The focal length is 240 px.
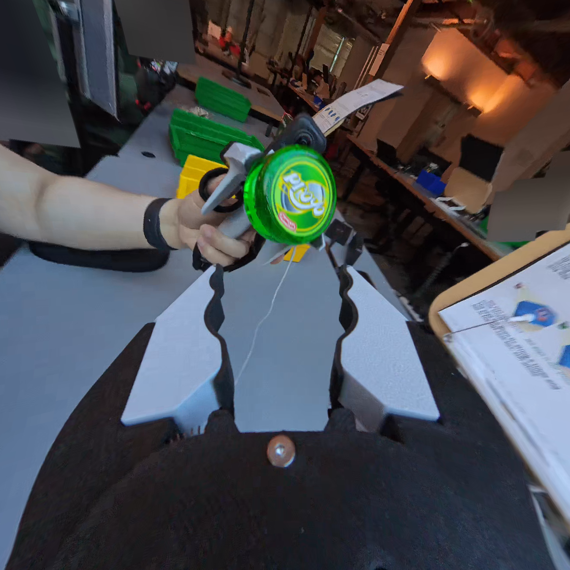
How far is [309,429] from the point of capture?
1.057 ft

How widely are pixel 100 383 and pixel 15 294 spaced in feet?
1.22

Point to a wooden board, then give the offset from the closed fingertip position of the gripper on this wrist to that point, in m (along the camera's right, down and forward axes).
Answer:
[441,307], offset (0.250, 0.049, 0.227)

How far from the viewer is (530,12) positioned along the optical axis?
3.96 m

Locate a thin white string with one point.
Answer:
[256, 332]

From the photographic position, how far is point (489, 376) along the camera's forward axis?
30.2 cm

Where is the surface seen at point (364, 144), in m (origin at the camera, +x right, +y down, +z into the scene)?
(0.909, -1.615, 2.747)

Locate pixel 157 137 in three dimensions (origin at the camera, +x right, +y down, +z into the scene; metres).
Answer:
(-0.425, -0.491, 0.797)

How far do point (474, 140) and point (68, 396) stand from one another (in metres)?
2.20

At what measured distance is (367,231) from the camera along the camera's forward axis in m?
2.99

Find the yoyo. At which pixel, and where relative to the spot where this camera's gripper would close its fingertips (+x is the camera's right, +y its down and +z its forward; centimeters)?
(290, 197), offset (0.5, -3.6, -1.8)

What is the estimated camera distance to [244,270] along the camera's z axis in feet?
1.62

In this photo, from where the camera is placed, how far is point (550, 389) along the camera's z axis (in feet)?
0.86

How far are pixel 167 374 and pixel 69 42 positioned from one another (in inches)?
33.31

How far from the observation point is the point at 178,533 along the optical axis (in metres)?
0.04

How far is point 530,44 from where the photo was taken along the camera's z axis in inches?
170.25

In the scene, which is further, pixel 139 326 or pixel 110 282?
pixel 110 282

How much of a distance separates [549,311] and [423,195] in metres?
1.87

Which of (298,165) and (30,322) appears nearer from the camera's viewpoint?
(298,165)

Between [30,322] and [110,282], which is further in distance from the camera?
[110,282]
